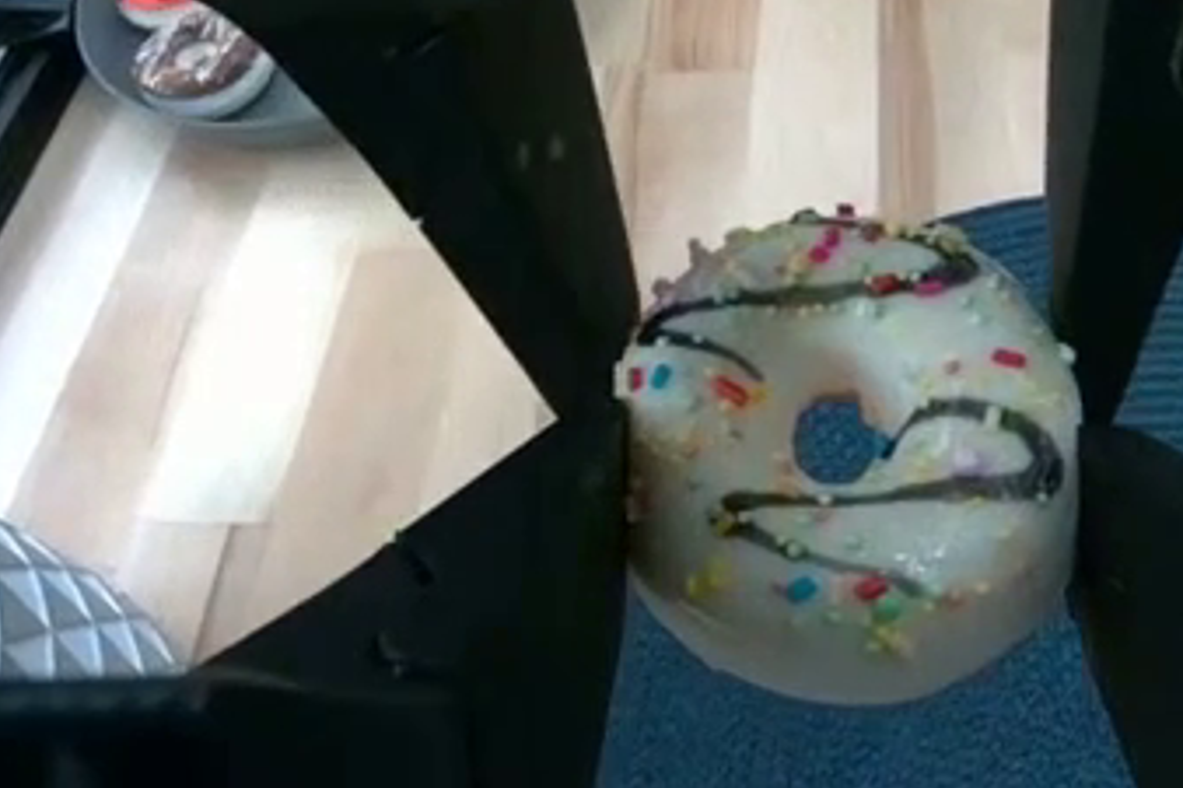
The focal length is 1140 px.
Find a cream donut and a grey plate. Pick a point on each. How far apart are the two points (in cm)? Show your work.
Cream donut: pixel (841, 586), depth ≈ 9.2 cm
Grey plate: pixel (274, 124), depth ≈ 39.6 cm
Difference in the image plane ≈ 19.0 cm
Depth difference = 39.6 - 9.2 = 30.4 cm
Total distance = sqrt(difference in the image plane^2 + depth difference^2) = sqrt(19.0^2 + 30.4^2) = 35.8 cm
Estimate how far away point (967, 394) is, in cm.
10.1
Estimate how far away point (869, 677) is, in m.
0.093
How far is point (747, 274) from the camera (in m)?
0.112
